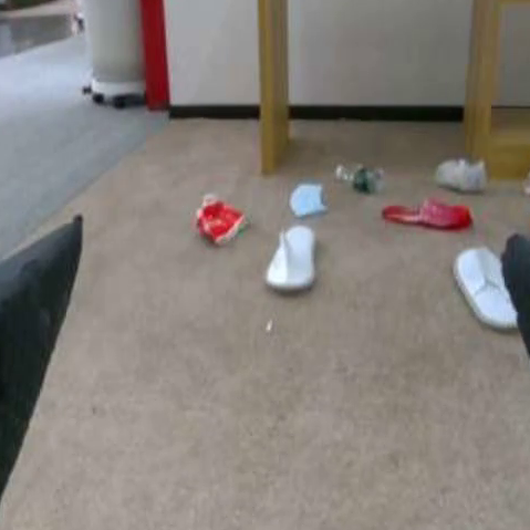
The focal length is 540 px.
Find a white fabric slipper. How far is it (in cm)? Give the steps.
Pixel: (291, 273)
Edges: (272, 258), (313, 258)
Apparent span = 313 - 272 = 41 px
True span ≈ 9.0 cm
Distance = focal length * true span / apparent span = 540 * 9.0 / 41 = 118.5 cm
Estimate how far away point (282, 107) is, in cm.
189.2
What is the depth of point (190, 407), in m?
0.847
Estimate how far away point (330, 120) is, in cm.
223.9
